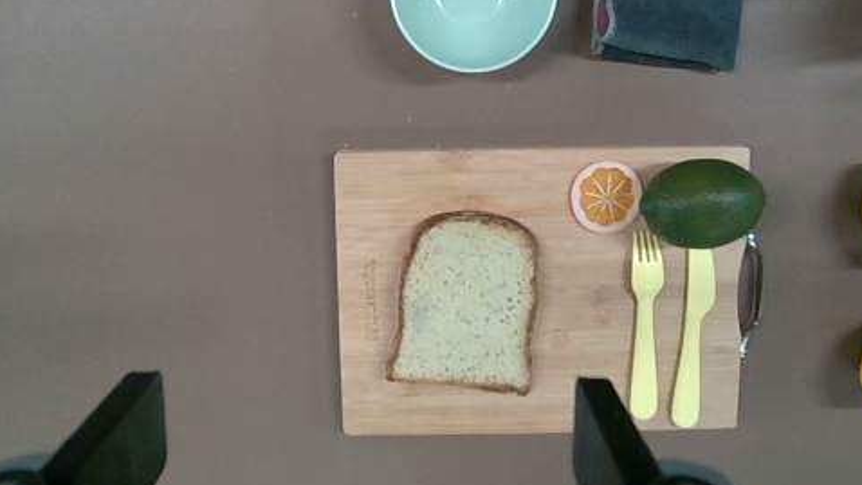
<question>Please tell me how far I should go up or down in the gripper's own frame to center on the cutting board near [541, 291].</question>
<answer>Down: 4.3 inches.</answer>
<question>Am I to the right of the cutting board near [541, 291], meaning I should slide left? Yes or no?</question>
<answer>No.</answer>
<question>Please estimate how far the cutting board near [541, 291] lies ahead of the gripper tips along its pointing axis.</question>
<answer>15.4 inches.</answer>
